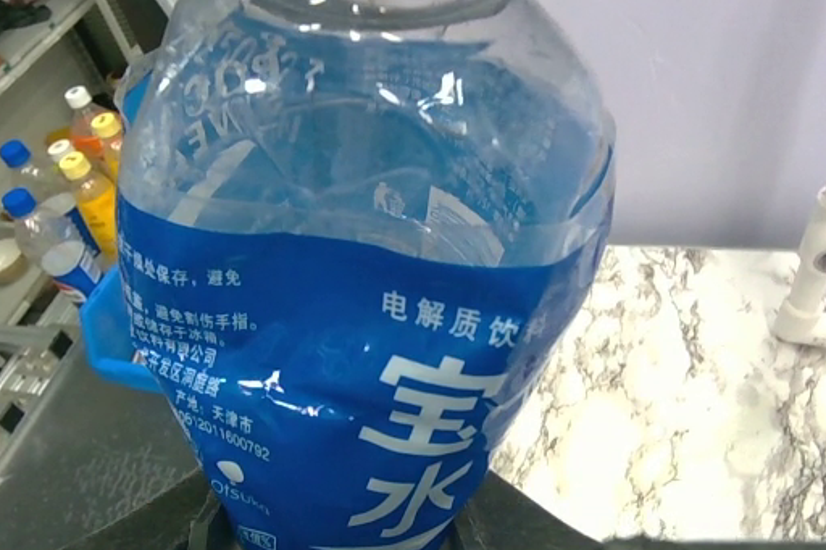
Input: Need to know how long the bottle seen at (x=47, y=237) is before moving on. Tell me briefly.
Output: 0.134 meters end to end.
Input: Edge to edge, how wide is the bottle seen at (x=47, y=237)? Tell me briefly.
Output: I'd estimate 0.062 meters.
Input: i need the depth for the bottle seen at (x=47, y=237)
Tell me briefly.
Output: It's 0.708 meters away.
